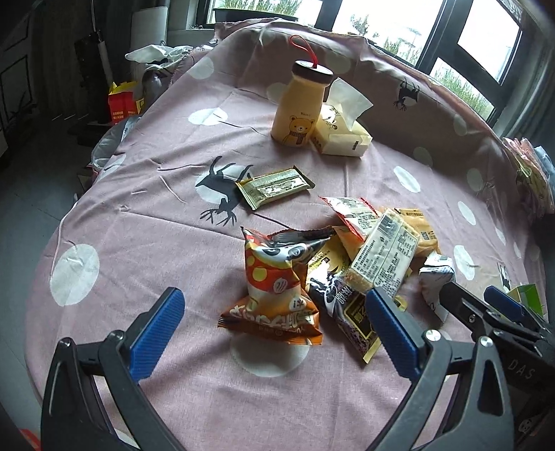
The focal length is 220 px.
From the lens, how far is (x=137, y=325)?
0.072m

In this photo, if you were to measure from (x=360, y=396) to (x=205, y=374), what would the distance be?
13.2 cm

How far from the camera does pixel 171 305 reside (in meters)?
0.094

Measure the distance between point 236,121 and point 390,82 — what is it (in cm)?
40.0

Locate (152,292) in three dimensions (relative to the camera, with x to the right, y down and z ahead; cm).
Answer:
(-10.6, 5.7, 15.7)

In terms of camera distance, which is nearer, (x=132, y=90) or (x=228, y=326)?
(x=228, y=326)

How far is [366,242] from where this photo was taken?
0.651ft

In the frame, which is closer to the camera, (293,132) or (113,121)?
(293,132)

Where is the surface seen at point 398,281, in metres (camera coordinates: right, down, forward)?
(0.113, 0.052, 0.177)

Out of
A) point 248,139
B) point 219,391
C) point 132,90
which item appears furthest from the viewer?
point 132,90

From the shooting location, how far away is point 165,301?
0.300 ft

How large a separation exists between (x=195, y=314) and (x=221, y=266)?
0.050 m

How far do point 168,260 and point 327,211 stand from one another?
0.620 ft

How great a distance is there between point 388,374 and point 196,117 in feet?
1.453

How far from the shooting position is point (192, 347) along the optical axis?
0.140 m

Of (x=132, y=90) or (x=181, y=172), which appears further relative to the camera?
(x=132, y=90)

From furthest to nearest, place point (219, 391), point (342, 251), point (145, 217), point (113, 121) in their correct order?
point (113, 121) > point (342, 251) > point (145, 217) > point (219, 391)

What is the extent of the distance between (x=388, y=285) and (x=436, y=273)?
0.263 ft

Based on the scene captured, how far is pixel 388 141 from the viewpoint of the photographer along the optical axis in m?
0.463

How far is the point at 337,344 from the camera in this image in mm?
167

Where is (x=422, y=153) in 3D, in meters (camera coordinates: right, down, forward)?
(0.390, -0.195, 0.472)

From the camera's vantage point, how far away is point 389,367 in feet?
0.516

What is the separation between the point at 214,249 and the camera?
199mm
